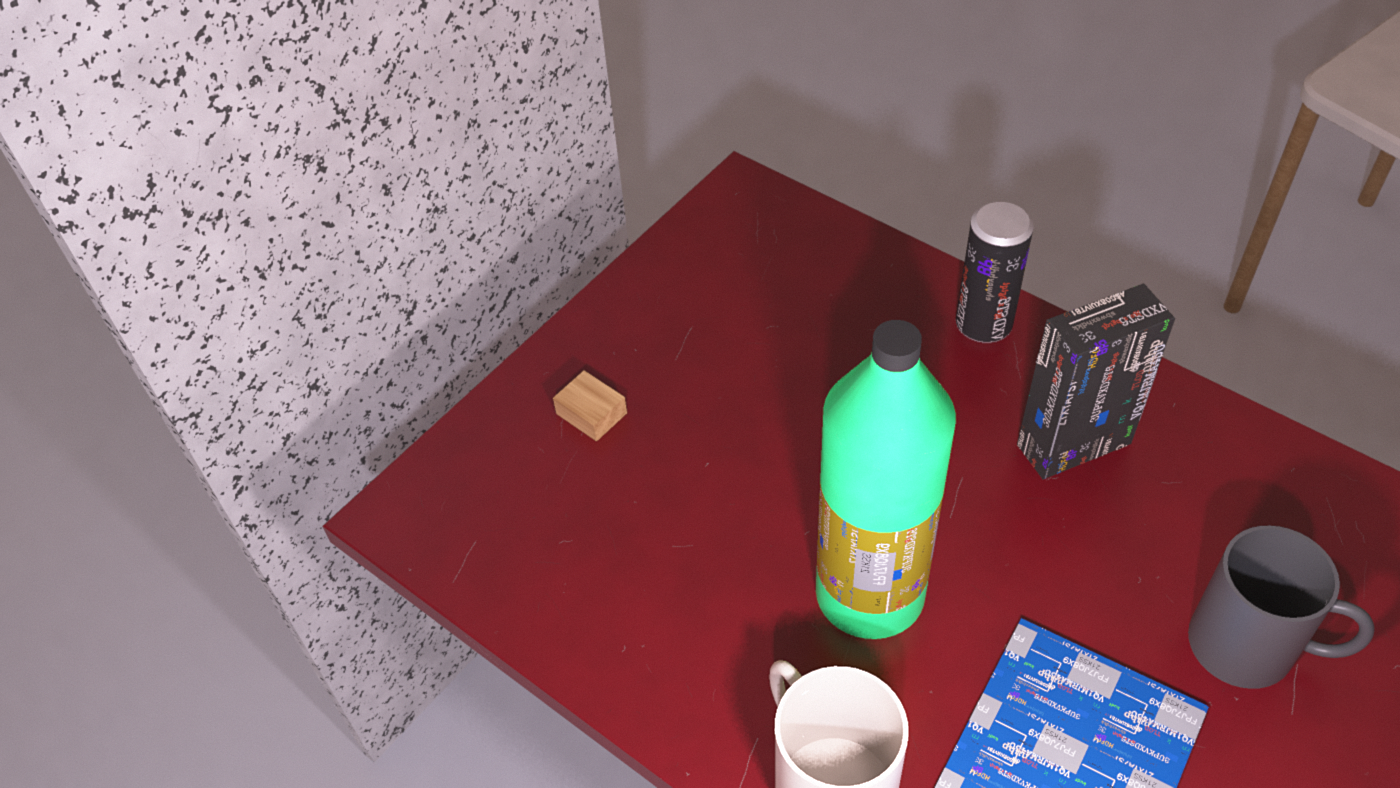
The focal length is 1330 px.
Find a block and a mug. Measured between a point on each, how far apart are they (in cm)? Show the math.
Block: pixel (590, 405), depth ~ 117.1 cm
Mug: pixel (1277, 588), depth ~ 101.5 cm
Gap across the image ~ 55.6 cm
Depth gap = 117.1 - 101.5 = 15.6 cm
Distance = sqrt(gap across the image**2 + depth gap**2) = sqrt(55.6**2 + 15.6**2) = 57.7 cm
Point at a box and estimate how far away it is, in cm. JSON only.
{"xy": [1093, 379], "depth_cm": 103.5}
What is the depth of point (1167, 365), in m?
1.198
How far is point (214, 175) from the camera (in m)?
1.101
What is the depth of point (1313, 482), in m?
1.113
